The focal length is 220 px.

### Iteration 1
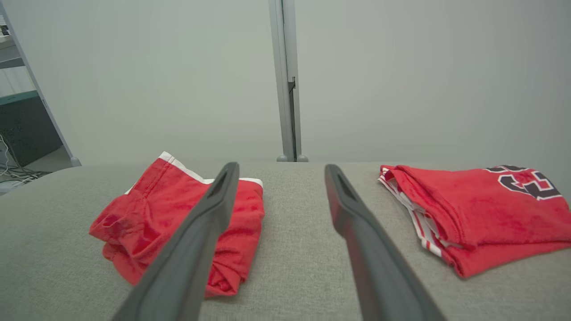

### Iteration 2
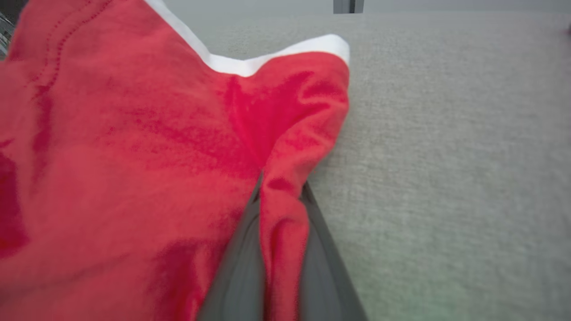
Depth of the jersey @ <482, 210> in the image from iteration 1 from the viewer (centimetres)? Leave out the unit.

24.1

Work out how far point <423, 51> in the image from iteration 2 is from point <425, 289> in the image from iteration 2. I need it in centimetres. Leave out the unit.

15.7

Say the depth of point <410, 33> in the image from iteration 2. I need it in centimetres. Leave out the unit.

17.7

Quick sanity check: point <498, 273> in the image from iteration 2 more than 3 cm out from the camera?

yes

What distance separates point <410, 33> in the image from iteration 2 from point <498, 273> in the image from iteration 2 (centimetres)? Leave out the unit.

18.0

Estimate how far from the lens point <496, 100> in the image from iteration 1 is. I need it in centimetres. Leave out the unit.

58.5

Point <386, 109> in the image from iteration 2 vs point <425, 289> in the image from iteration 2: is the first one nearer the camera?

no

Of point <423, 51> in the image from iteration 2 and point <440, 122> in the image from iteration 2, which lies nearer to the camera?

point <440, 122> in the image from iteration 2

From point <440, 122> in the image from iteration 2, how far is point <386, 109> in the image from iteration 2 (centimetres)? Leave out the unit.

2.7

